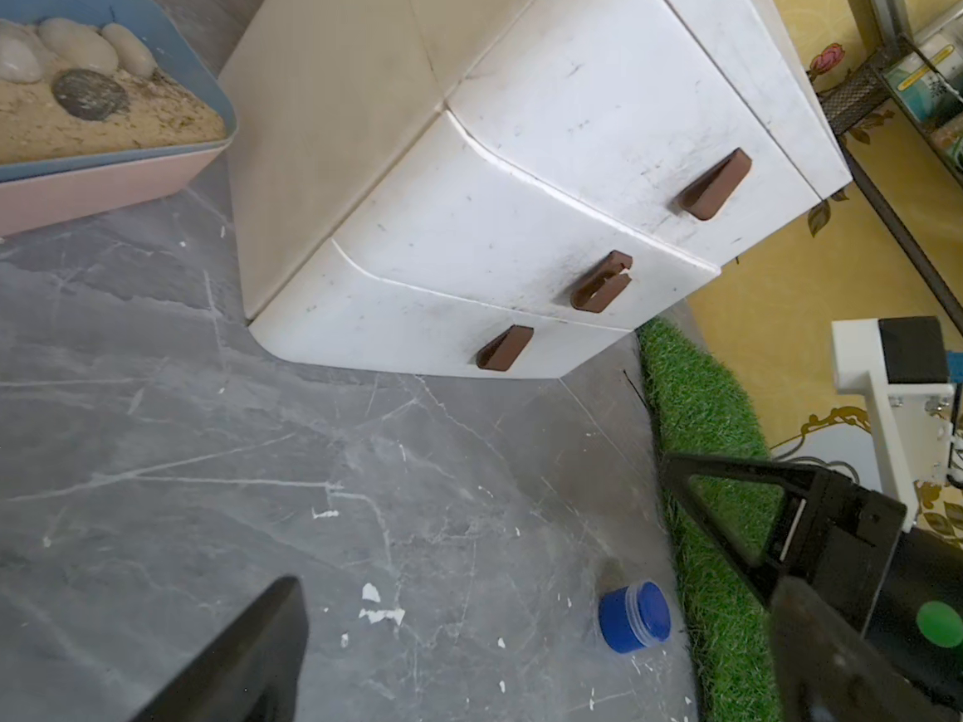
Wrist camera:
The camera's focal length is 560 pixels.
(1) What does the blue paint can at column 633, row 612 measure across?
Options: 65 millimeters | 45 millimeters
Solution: 45 millimeters
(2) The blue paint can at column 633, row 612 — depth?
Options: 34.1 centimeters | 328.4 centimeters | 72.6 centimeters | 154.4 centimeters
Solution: 34.1 centimeters
